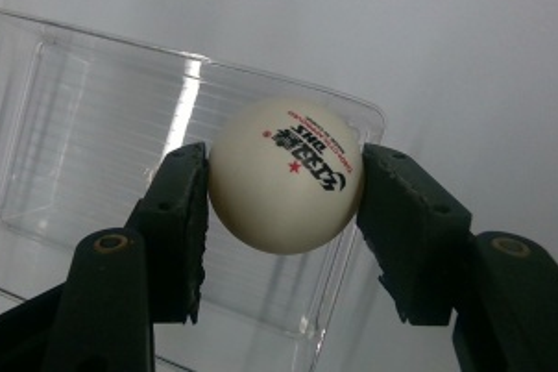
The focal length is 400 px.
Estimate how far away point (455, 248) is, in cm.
6.7
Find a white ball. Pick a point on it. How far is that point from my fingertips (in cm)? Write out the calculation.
Where the fingertips would meet: pixel (283, 176), depth ≈ 11.4 cm
White ball: pixel (285, 167), depth ≈ 8.1 cm
Forward = object depth − fingertip depth = 8.1 − 11.4 = -3.3 cm
Right of the fingertips ≈ -0.2 cm
Down from the fingertips ≈ -0.4 cm
Straight-line distance = √(forward² + right² + down²) = √((-3.3)² + (-0.2)² + (-0.4)²) = 3.3 cm
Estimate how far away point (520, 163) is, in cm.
25.3
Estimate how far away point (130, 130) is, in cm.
30.5
